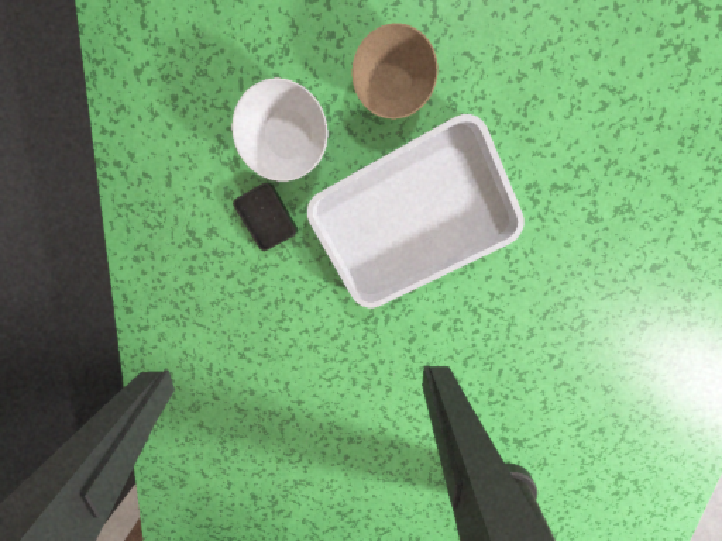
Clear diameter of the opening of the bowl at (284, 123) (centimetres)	10.2
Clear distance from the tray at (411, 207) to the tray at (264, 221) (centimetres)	2.5
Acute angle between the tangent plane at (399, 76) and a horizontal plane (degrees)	0
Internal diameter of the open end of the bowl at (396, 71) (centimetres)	8.7
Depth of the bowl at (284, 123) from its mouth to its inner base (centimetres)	3.8
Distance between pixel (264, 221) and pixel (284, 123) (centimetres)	12.3
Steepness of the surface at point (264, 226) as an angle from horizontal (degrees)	0
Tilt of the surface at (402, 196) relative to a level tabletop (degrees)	0
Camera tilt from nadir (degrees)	16
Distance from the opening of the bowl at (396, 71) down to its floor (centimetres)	3.2
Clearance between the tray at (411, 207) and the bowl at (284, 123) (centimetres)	2.6
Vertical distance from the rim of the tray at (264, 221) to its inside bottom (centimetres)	1.0
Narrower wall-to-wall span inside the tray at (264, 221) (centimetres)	4.9
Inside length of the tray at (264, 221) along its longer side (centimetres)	6.9
